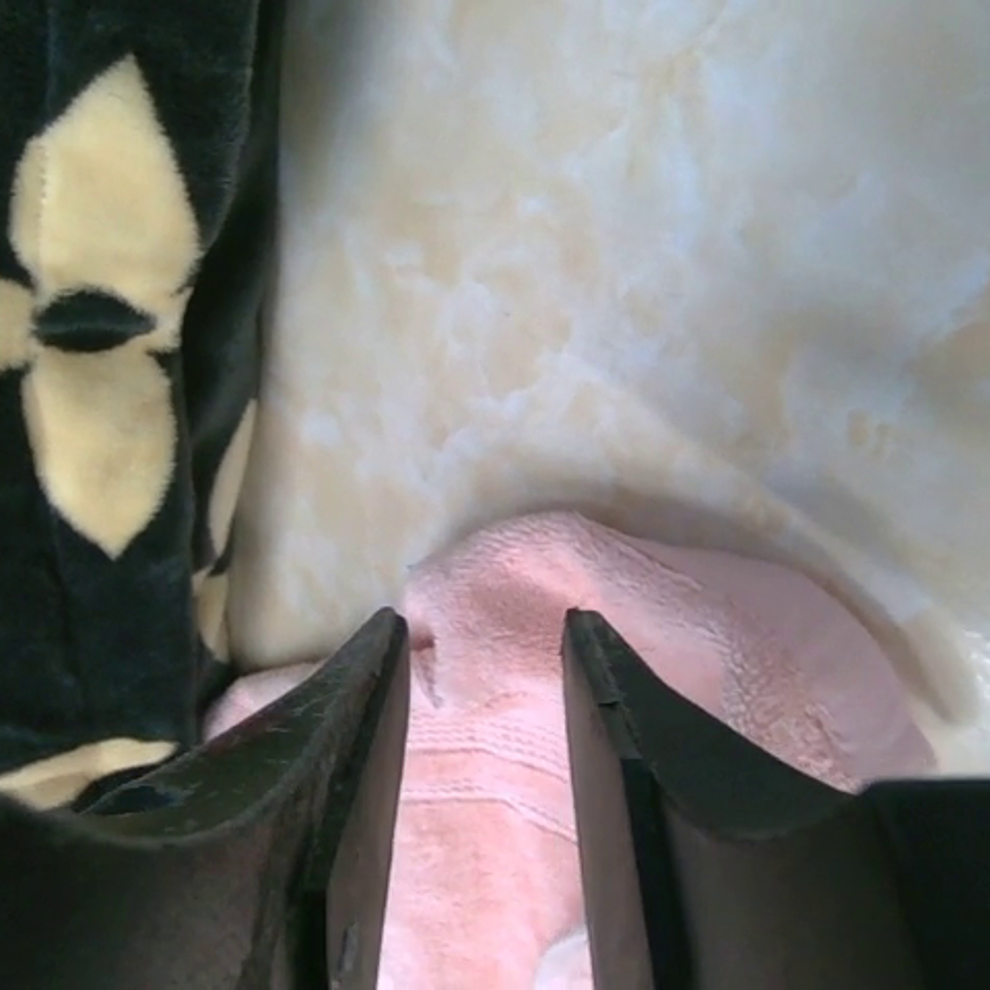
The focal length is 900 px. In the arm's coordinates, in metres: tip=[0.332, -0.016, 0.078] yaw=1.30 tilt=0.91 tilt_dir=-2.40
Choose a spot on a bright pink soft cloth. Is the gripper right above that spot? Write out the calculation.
Bright pink soft cloth: pixel (760, 648)
Spot straight below the gripper: (716, 514)
Offset right in the picture ~ 0.027 m
Offset up in the picture ~ -0.010 m
Picture right, in the arm's axes = (cos(yaw), sin(yaw)) = (cos(1.30), sin(1.30)) = (0.267, 0.964)
Picture up, in the arm's axes = (-sin(yaw), cos(yaw)) = (-0.964, 0.267)
Move = offset right * picture right + offset up * picture up = 0.027 * (0.267, 0.964) + (-0.010) * (-0.964, 0.267) = (0.017, 0.023) m
Target = tip + move = (0.332, -0.016) + (0.017, 0.023) = (0.349, 0.007) m
Length of the move = sqrt(0.017**2 + 0.023**2) = 0.029 m
Lined up (within 0.02 m)? 0.029 >= 0.02, so no
